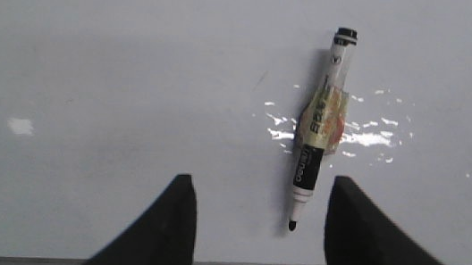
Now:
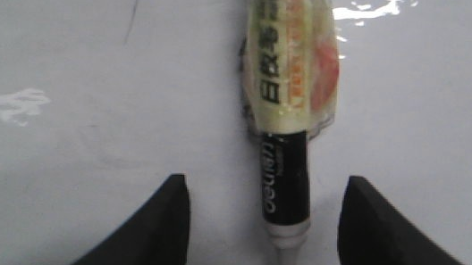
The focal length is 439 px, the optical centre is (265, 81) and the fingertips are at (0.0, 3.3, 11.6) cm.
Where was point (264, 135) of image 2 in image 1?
[306, 145]
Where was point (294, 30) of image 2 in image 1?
[332, 106]
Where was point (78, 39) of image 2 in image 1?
[233, 82]
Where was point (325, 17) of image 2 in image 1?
[344, 106]
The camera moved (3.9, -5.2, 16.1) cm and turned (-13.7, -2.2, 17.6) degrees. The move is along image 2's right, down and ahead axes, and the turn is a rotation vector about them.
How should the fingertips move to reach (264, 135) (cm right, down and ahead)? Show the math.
Match in image 1: (306, 145)
Lens distortion: small
Corrected for the turn = (306, 145) rotated by (13.7, 2.2, -17.6) degrees = (324, 23)
Shift in y = 23 - 135 = -112 px
Pixels from centre = 23 - 81 = -58 px
Depth = (focal length * move down - pixels from centre * move ahead) / shift = (439 * (-5.2) - (-58) * 16.1) / (-112) = (-2282.8 - (-933.8)) / (-112) = -1349 / (-112) = 12.0 cm
Right of the camera = (x - centre x) * depth / focal length = (264 - 265) * 12.0 / 439 = 0.0 cm
Down from the camera = (y - centre y) * depth / focal length = (135 - 81) * 12.0 / 439 = 1.5 cm
Offset = (right, down, depth) - fingertips = (0.0, 1.5, 12.0) - (0.0, 3.3, 11.6) = (0.0, -1.8, 0.4) cm
If I closed now, would that point be between the fingertips? maybe
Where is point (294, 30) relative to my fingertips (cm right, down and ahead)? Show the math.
Match in image 1: (332, 106)
Lens distortion: small
Corrected for the turn = (332, 106) rotated by (13.7, 2.2, -17.6) degrees = (339, -23)
Shift in y = -23 - 30 = -53 px
Pixels from centre = -23 - 81 = -104 px
Depth = (focal length * move down - pixels from centre * move ahead) / shift = (439 * (-5.2) - (-104) * 16.1) / (-53) = (-2282.8 - (-1674.4)) / (-53) = -608.4 / (-53) = 11.5 cm
Right of the camera = (x - centre x) * depth / focal length = (294 - 265) * 11.5 / 439 = 0.8 cm
Down from the camera = (y - centre y) * depth / focal length = (30 - 81) * 11.5 / 439 = -1.3 cm
Offset = (right, down, depth) - fingertips = (0.8, -1.3, 11.5) - (0.0, 3.3, 11.6) = (0.8, -4.6, -0.1) cm
If I closed now, would that point be between the fingertips? no
